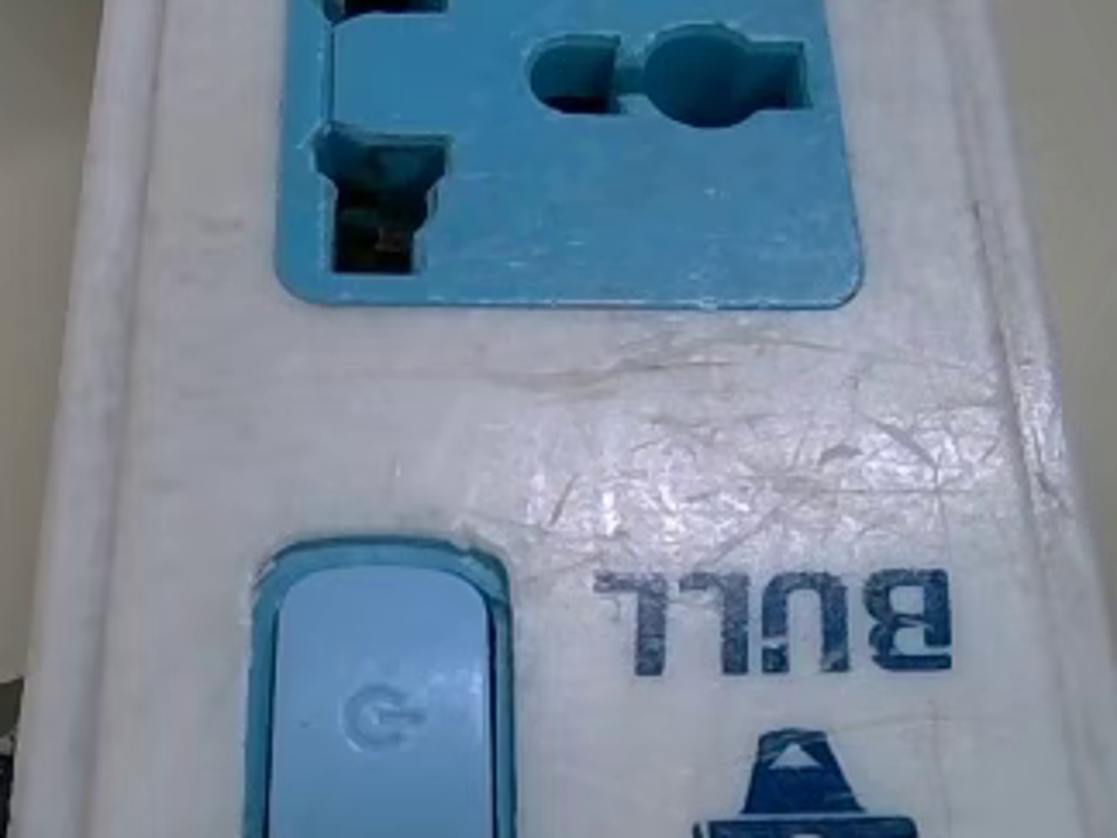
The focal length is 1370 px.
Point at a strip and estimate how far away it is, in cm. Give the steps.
Pixel: (577, 450)
Opposite edges: (53, 451), (1067, 451)
Span in pixels = 1067 - 53 = 1014 px
True span ≈ 5.4 cm
Depth = focal length * true span / span in pixels = 1370 * 5.4 / 1014 = 7.3 cm
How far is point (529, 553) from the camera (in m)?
0.07
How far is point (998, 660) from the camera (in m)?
0.07
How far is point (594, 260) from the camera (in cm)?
7.7
